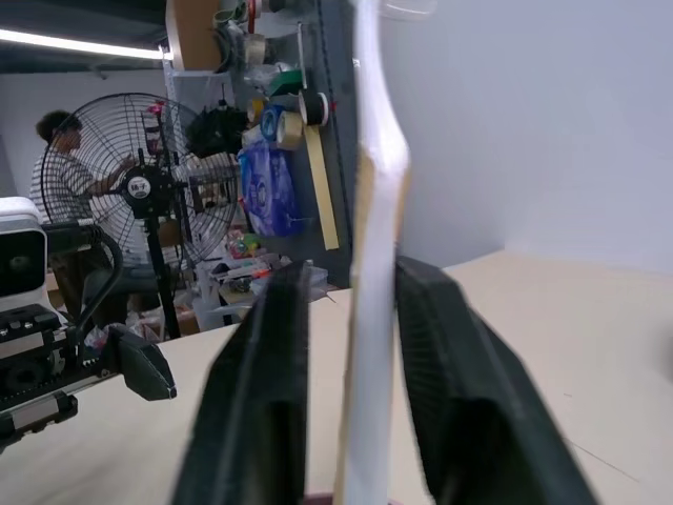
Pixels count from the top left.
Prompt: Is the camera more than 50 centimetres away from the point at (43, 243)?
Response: nope

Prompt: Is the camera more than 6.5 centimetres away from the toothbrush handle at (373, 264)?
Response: yep

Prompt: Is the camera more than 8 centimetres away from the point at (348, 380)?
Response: yep

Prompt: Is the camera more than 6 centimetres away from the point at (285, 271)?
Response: yep

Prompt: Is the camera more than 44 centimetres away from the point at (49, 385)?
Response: nope

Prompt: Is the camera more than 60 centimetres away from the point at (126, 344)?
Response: nope

